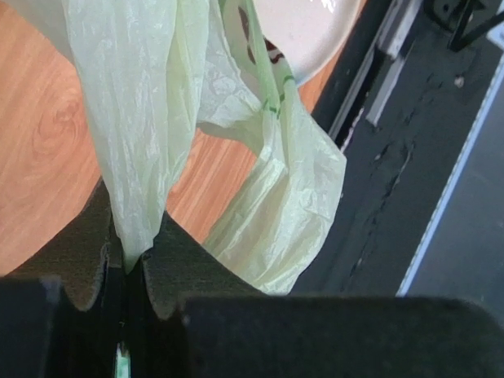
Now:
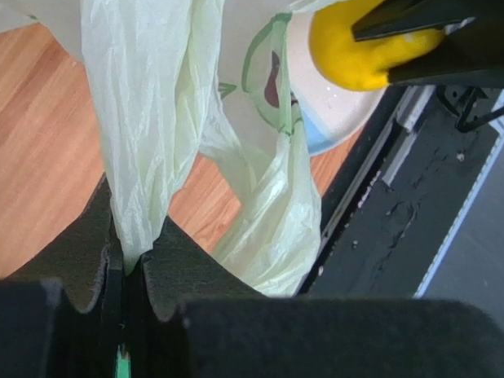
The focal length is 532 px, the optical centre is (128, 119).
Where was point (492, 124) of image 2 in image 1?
[493, 37]
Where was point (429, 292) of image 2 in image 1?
[434, 243]
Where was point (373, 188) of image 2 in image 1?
[357, 129]
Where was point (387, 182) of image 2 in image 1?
[373, 121]
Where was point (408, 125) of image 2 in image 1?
[393, 51]
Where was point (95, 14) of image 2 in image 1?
moved
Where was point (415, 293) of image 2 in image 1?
[418, 247]
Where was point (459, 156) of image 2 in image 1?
[457, 81]
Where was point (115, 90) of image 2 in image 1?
moved
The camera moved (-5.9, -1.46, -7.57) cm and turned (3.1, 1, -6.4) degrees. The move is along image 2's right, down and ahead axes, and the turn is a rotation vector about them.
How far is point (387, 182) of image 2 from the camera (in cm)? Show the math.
In image 1: (373, 121)
Lens distortion: small
With the camera's turn undone = (373, 121) rotated by (-3.1, -1, 6.4) degrees = (359, 176)
Disparity in x = 359 − 387 = -28 px
Pixels from centre = 359 − 128 = 231 px
Depth = (focal length × move right − pixels from centre × move ahead) ÷ disparity = (532 × (-5.9) − 231 × (-7.57)) ÷ (-28) = (-3138.8 − (-1748.67)) ÷ (-28) = -1390.13 ÷ (-28) = 49.6 cm
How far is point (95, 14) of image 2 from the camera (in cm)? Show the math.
In image 1: it moved, so can't triangulate
Estimated depth ≈ 9.4 cm
